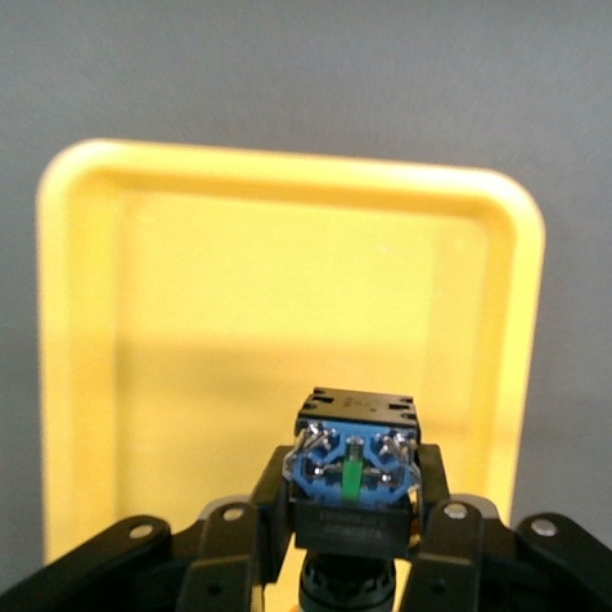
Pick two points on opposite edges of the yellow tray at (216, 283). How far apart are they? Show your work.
Actual size ≈ 26.4 cm
Edges: (41, 350), (530, 340)
Size in pixels = √((530 - 41)² + (350 - 340)²) = 489 px
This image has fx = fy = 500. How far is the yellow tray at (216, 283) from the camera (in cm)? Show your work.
Distance = focal length · actual size / size in pixels = 500 · 26.4 / 489 = 27.0 cm
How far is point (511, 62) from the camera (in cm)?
27.1
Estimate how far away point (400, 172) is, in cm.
25.7
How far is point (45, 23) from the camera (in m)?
0.274
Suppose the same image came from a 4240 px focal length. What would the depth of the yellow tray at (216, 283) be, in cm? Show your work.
Distance = focal length · actual size / size in pixels = 4240 · 26.4 / 489 = 228.9 cm
